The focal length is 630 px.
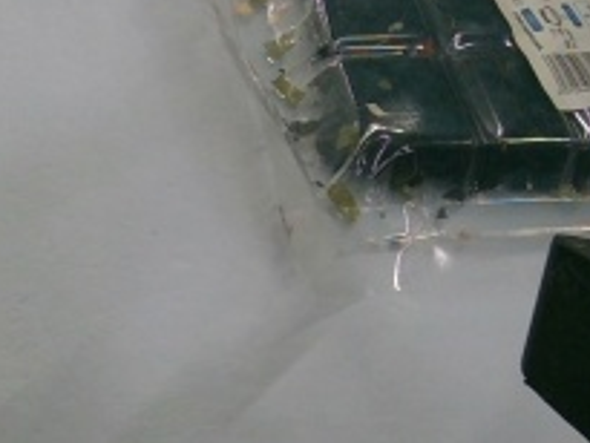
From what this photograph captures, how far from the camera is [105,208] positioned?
0.484 ft

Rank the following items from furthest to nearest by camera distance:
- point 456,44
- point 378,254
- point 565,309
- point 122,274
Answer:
point 456,44, point 378,254, point 122,274, point 565,309

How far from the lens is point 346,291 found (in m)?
0.152

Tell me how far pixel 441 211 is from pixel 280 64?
6.3 centimetres

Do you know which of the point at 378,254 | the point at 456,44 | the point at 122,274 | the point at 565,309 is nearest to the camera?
the point at 565,309

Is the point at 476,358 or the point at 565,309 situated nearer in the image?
the point at 565,309

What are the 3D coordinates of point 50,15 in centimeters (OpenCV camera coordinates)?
(-7.3, -6.1, 18.0)

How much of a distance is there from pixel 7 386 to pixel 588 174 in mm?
152

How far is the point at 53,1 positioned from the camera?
18.4 cm

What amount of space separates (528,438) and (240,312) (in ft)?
0.221

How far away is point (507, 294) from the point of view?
163 mm

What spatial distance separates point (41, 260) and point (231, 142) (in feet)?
0.198

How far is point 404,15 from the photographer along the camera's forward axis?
0.186 meters

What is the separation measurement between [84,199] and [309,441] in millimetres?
77

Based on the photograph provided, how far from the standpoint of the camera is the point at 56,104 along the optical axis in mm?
162

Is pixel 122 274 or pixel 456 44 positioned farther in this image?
pixel 456 44

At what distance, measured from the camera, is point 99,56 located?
17.6cm

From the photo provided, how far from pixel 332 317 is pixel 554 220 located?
72 millimetres

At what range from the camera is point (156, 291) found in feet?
0.454

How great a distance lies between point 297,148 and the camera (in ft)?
0.568

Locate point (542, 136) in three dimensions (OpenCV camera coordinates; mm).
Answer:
(60, -20, 169)

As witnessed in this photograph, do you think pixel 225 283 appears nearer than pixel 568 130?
Yes

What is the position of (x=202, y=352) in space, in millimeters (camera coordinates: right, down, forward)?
(-20, 28, 133)
